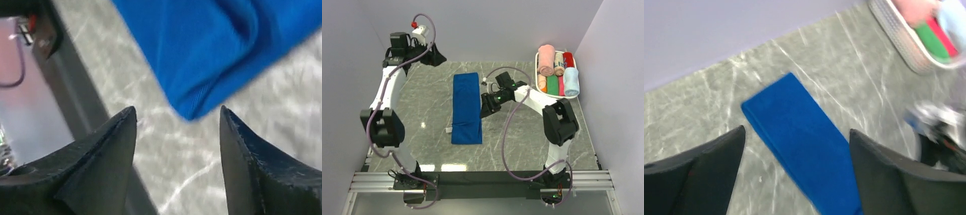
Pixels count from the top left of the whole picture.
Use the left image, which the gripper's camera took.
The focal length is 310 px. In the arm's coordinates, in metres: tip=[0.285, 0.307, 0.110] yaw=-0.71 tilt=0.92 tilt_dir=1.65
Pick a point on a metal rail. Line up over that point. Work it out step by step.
Metal rail: pixel (63, 70)
Going straight down, the gripper lands at: (278, 74)
Offset right in the picture ~ -0.330 m
Offset up in the picture ~ -0.056 m
Picture right, in the arm's axes = (cos(yaw), sin(yaw)) = (cos(-0.71), sin(-0.71)) = (0.758, -0.652)
Picture up, in the arm's axes = (-sin(yaw), cos(yaw)) = (0.652, 0.758)
Move = offset right * picture right + offset up * picture up = -0.330 * (0.758, -0.652) + (-0.056) * (0.652, 0.758) = (-0.287, 0.173) m
Goal = tip + move = (0.285, 0.307) + (-0.287, 0.173) = (-0.002, 0.480) m
Distance to move = sqrt((-0.287)**2 + 0.173**2) = 0.335 m
Lined up to begin with (within 0.02 m)? 0.335 >= 0.02, so no
